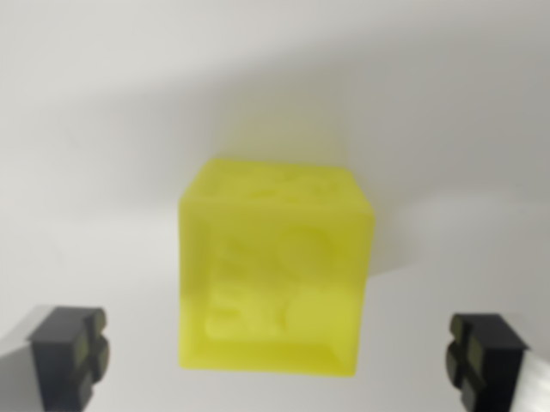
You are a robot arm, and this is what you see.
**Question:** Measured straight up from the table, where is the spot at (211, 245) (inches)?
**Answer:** 1.9 inches

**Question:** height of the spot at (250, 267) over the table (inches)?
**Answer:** 1.9 inches

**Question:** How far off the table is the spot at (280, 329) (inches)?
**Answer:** 1.9 inches

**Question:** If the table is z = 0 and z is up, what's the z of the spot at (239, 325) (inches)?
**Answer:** 1.9 inches

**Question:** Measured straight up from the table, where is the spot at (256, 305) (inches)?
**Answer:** 1.9 inches

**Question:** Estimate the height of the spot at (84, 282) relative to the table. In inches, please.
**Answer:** 0.0 inches

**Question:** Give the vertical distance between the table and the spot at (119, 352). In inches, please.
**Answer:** 0.0 inches

